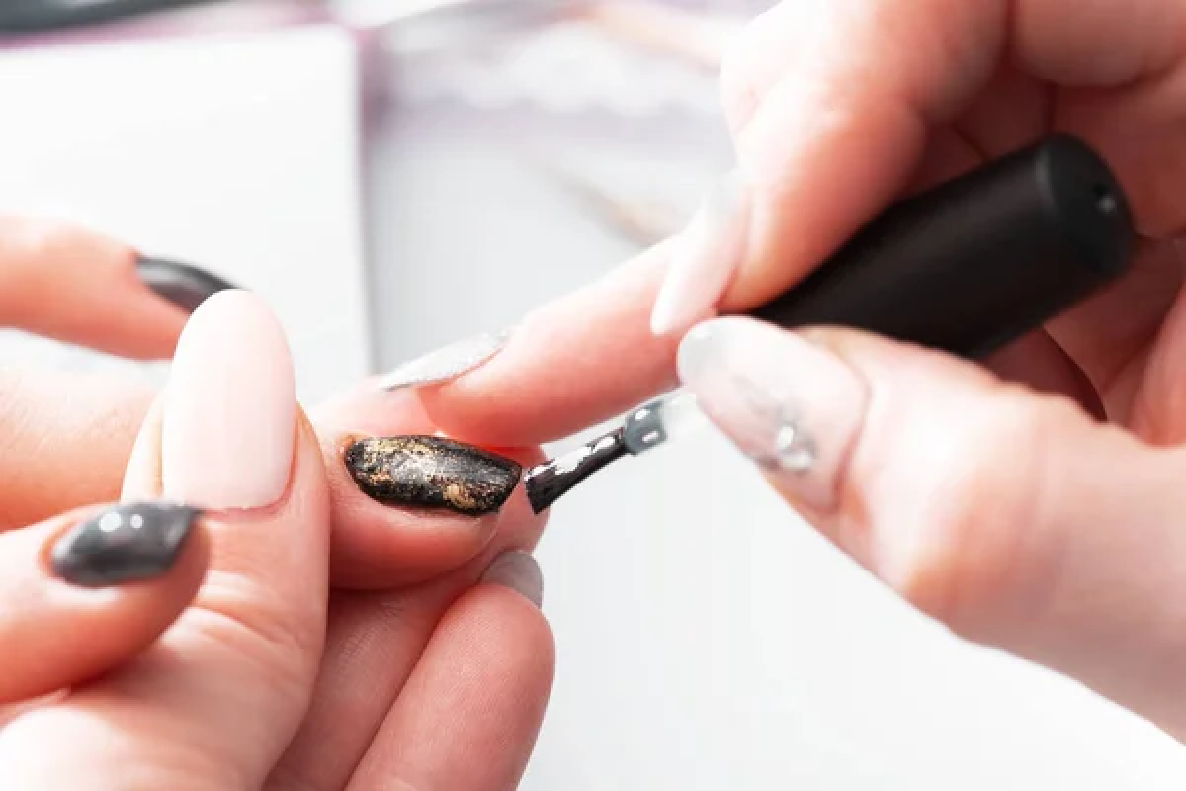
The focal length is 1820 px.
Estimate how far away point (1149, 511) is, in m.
0.146
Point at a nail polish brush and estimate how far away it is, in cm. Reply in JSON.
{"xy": [928, 283], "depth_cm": 15.3}
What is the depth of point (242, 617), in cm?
16.7
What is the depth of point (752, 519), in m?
0.251
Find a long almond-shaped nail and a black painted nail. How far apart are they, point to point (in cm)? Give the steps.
Long almond-shaped nail: pixel (230, 408), depth ≈ 17.1 cm
Black painted nail: pixel (431, 473), depth ≈ 18.6 cm
Offset in the image plane ≈ 1.9 cm
Depth offset = 18.6 - 17.1 = 1.5 cm
Distance = sqrt(offset in the image plane^2 + depth offset^2) = sqrt(1.9^2 + 1.5^2) = 2.4 cm
